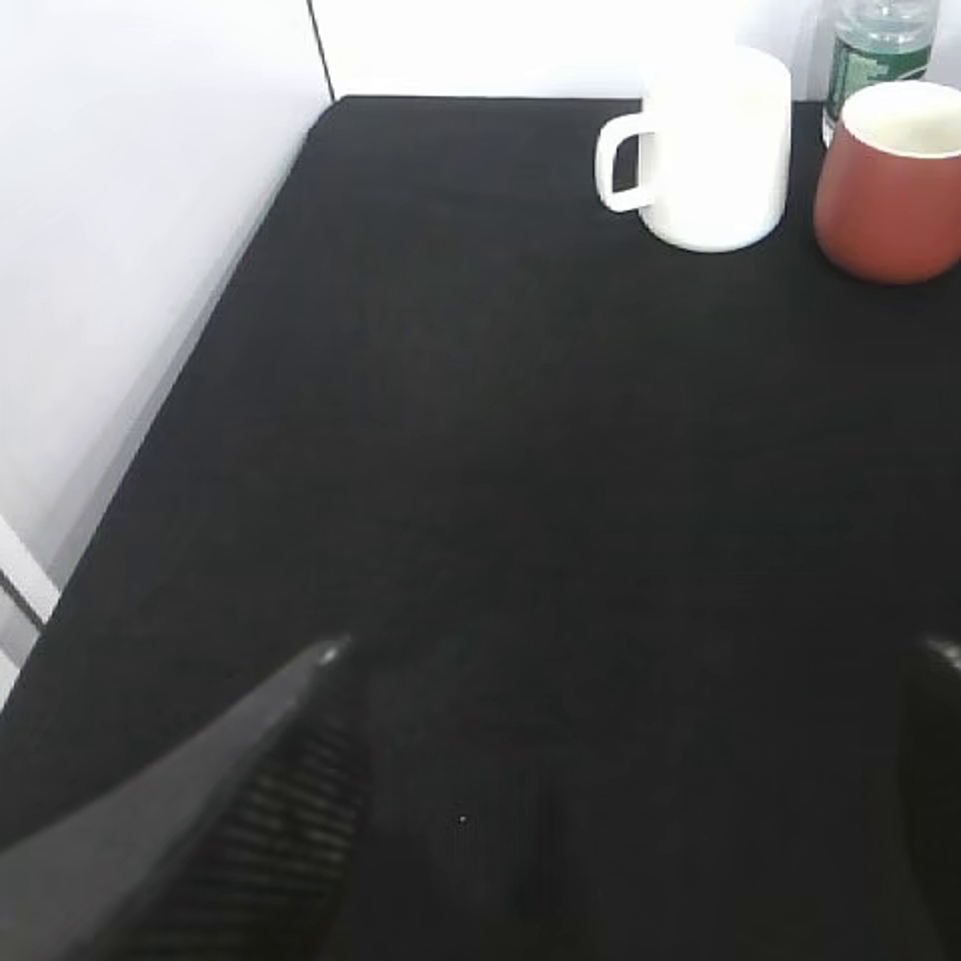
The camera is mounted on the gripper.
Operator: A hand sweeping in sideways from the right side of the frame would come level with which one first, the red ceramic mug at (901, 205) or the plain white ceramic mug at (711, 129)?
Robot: The red ceramic mug.
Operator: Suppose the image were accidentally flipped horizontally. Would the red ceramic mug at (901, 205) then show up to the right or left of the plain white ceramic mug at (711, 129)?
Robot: Left.
